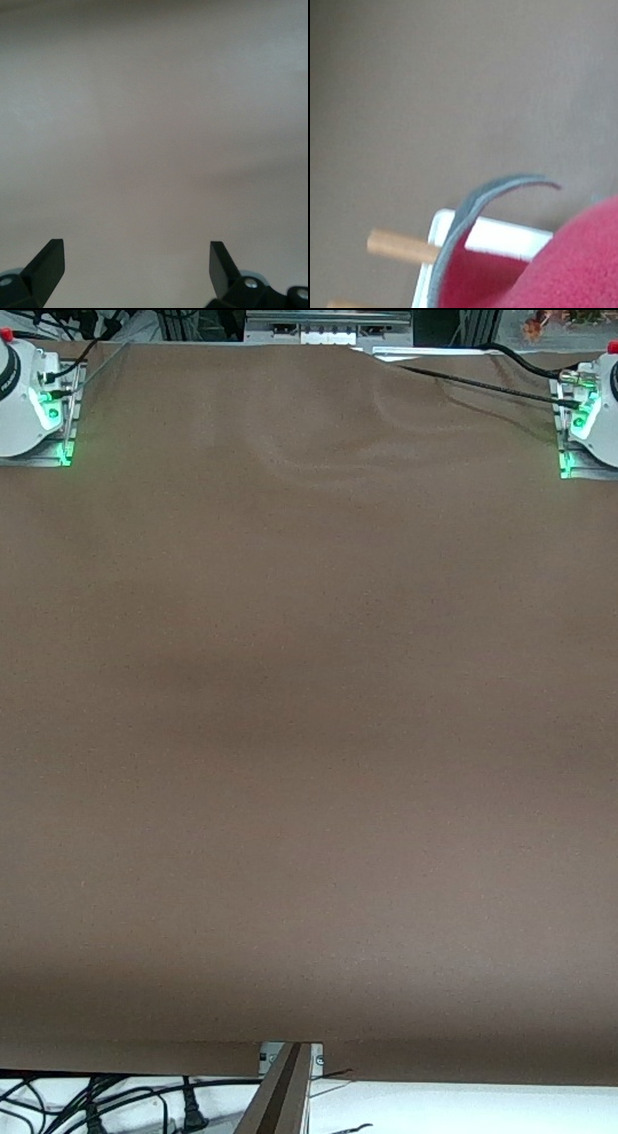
What's the distance from my viewpoint to the towel at (x=582, y=301) (centimetres)? Roughly 14.3 centimetres
Measure the surface at (x=525, y=100) to the towel at (x=582, y=301), straight line. (Unit: centimetres) Roughly 29.3 centimetres
Of the surface at (x=525, y=100) and the surface at (x=517, y=276), which sits deeper in the scene? The surface at (x=525, y=100)
Check which of the surface at (x=578, y=237) and the surface at (x=601, y=36) is farther from the camera. The surface at (x=601, y=36)
